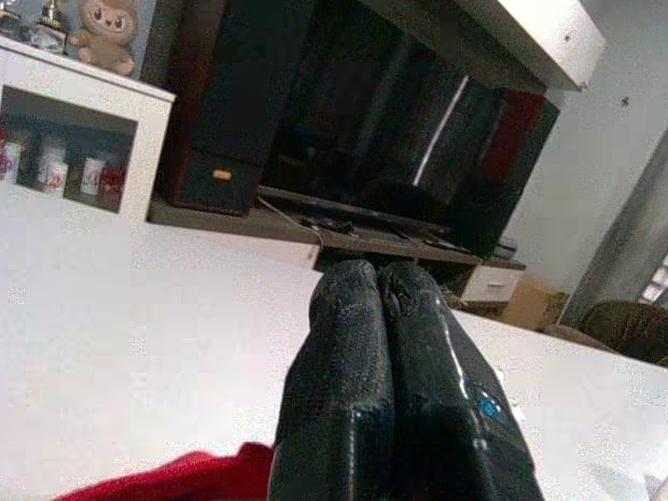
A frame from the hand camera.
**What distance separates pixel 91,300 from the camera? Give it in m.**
0.419

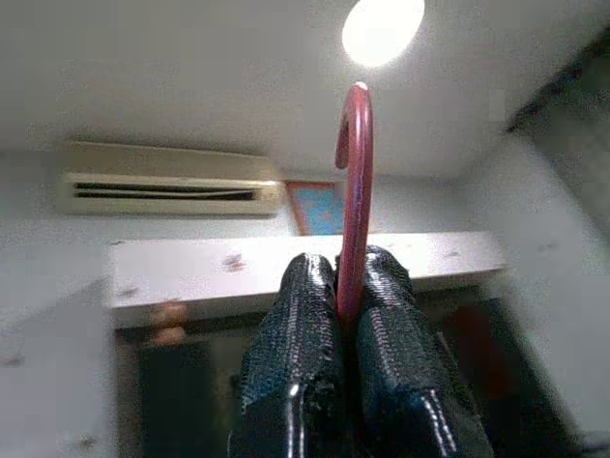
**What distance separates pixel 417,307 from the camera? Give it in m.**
0.073

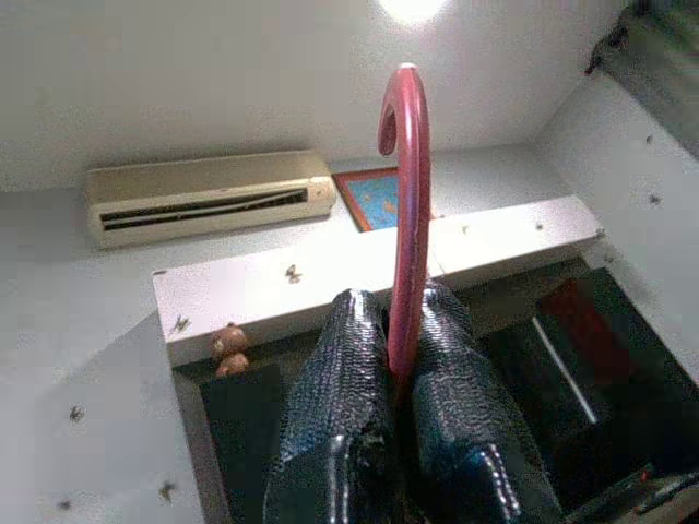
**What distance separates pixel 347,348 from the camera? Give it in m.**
0.068

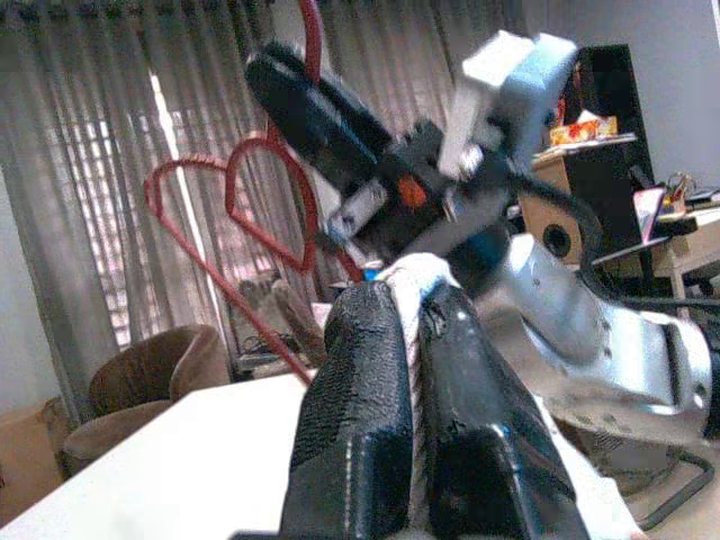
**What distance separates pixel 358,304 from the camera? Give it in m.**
0.078

